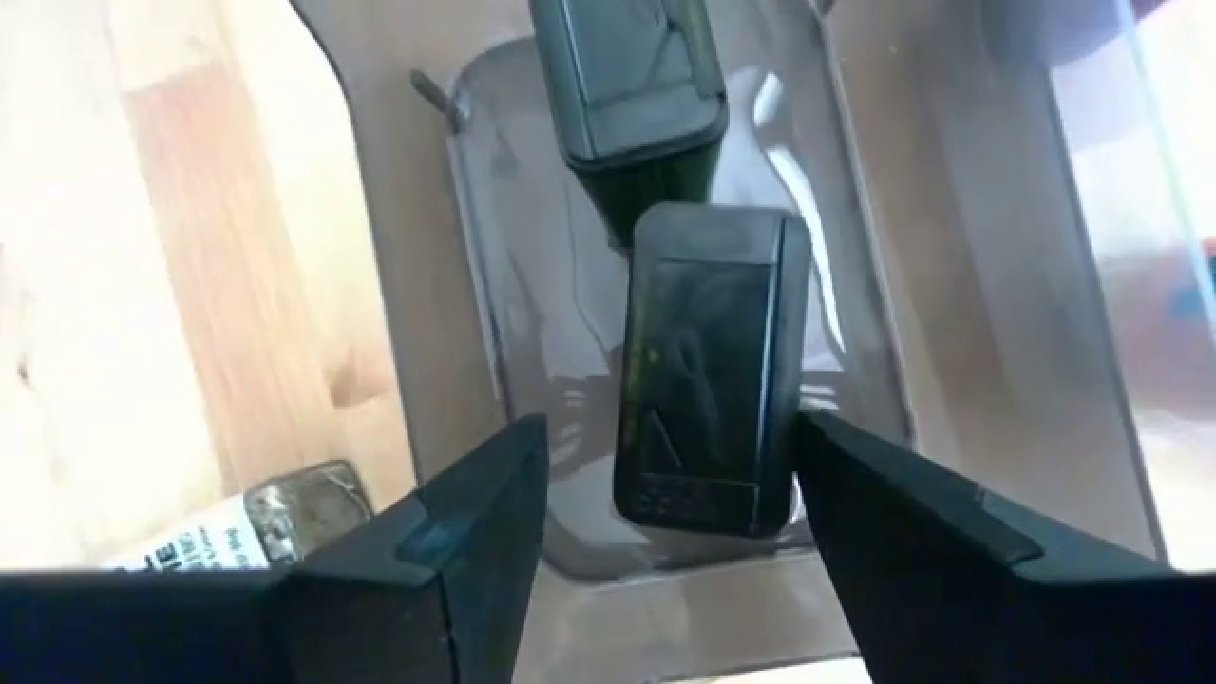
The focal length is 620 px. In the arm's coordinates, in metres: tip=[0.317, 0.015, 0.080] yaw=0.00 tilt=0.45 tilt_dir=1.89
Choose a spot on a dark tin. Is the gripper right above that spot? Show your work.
Dark tin: at (703, 361)
Spot straight below the gripper: (663, 449)
Offset right in the picture ≈ 0.007 m
Offset up in the picture ≈ 0.015 m
Picture right, in the arm's axes = (cos(yaw), sin(yaw)) = (cos(0.00), sin(0.00)) = (1.000, 0.000)
Picture up, in the arm's axes = (-sin(yaw), cos(yaw)) = (0.000, 1.000)
Move = offset right * picture right + offset up * picture up = 0.007 * (1.000, 0.000) + 0.015 * (0.000, 1.000) = (0.007, 0.015) m
Target = tip + move = (0.317, 0.015) + (0.007, 0.015) = (0.324, 0.030) m
Distance to move = sqrt(0.007^2 + 0.015^2) = 0.017 m
Lined up (within 0.02 m)? 0.017 < 0.02, so yes
